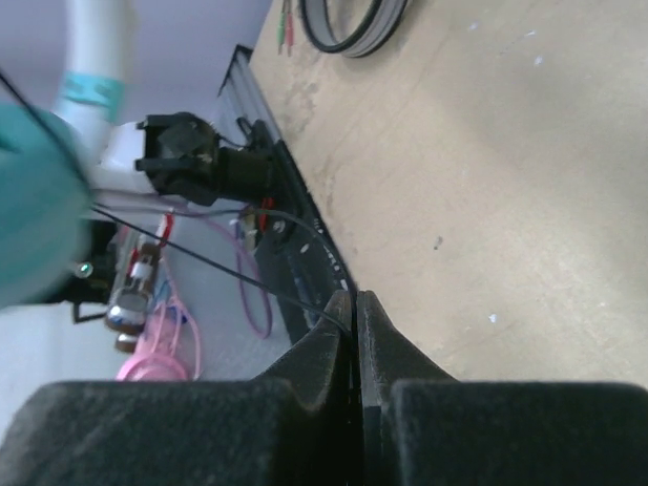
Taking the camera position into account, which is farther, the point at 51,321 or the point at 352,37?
the point at 51,321

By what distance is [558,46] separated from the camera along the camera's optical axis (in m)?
0.266

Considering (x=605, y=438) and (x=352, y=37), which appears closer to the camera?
(x=605, y=438)

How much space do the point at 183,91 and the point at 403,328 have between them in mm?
609

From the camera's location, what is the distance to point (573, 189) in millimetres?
249

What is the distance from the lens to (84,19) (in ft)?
0.745

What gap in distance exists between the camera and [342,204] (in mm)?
451

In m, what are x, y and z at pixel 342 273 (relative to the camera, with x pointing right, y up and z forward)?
(0.019, -0.029, 0.432)

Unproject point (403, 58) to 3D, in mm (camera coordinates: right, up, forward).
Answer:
(70, 161, 394)

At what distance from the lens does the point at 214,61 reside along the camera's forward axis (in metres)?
0.762

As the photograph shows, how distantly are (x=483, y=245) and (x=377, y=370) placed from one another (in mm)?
240

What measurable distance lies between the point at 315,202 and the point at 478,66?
239 millimetres

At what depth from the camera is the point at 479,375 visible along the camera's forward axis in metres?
0.291

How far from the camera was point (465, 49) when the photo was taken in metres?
0.332

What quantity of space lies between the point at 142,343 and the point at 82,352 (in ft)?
6.913

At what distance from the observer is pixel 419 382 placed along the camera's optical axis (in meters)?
0.033

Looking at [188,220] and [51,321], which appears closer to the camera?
[188,220]

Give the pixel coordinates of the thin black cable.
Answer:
(223, 268)
